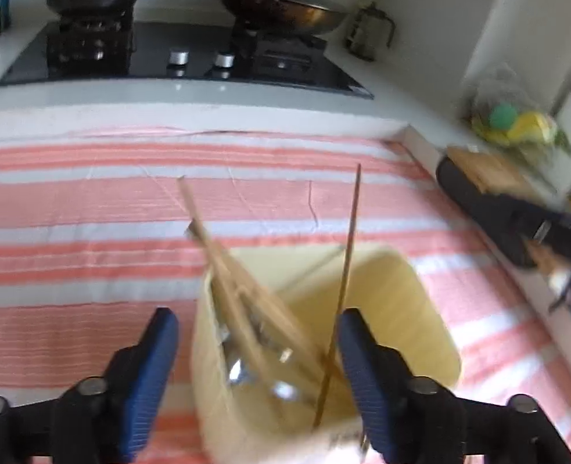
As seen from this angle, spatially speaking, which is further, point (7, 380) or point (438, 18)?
point (438, 18)

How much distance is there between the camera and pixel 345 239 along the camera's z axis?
45.7 centimetres

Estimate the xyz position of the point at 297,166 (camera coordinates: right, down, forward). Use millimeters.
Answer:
(19, -100, 547)

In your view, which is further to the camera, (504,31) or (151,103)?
(504,31)

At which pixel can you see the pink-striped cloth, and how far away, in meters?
(27, 259), 0.295 meters

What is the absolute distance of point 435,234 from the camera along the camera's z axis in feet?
1.711

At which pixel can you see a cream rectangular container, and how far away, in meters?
(427, 305), 0.244 meters

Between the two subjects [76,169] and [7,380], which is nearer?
[7,380]

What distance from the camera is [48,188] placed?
0.370m

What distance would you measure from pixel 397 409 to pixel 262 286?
0.178 metres

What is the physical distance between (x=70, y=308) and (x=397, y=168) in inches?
22.66

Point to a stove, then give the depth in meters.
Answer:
(178, 56), 0.566 meters

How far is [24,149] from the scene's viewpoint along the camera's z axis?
1.316ft

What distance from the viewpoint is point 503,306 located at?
451mm

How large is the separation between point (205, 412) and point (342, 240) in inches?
11.43

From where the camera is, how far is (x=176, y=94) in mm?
509

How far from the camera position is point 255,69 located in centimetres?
66.0

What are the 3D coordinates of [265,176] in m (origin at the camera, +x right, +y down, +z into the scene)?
(-0.028, -0.078, 0.505)

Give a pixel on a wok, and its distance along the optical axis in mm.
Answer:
[282, 3], 593 mm

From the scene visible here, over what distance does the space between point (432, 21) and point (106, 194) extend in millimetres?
931

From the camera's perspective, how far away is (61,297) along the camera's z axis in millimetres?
283
